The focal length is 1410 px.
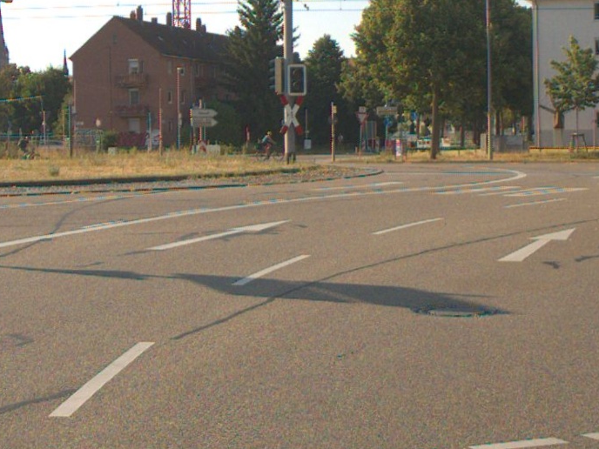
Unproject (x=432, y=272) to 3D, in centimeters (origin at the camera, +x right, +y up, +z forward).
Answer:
(138, -47, 1488)

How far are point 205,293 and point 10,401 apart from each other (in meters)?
5.20

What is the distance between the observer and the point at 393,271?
585 inches

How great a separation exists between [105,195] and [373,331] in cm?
1895

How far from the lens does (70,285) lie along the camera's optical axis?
13.5 m

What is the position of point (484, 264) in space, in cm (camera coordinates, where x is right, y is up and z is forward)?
(203, -41, 1572)

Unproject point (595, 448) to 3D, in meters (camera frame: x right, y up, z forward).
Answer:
(1.41, -1.02, 6.93)

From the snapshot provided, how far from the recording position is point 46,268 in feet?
50.3

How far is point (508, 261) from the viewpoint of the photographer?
16.1 meters

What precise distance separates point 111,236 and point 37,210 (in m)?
5.35

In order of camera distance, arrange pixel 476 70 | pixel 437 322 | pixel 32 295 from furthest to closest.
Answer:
pixel 476 70
pixel 32 295
pixel 437 322

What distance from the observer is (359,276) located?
14533 mm

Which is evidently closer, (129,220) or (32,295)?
(32,295)

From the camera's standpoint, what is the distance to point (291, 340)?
33.5 feet

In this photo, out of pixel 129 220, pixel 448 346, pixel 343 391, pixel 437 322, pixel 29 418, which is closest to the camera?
pixel 29 418

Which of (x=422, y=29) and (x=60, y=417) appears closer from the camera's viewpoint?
(x=60, y=417)

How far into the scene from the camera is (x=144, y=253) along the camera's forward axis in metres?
16.8

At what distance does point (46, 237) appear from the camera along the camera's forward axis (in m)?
19.2

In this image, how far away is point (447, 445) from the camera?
22.6 ft

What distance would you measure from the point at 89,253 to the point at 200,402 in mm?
9132

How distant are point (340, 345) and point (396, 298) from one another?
8.98 feet

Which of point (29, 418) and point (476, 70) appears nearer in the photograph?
point (29, 418)

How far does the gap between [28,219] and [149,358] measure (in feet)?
43.5
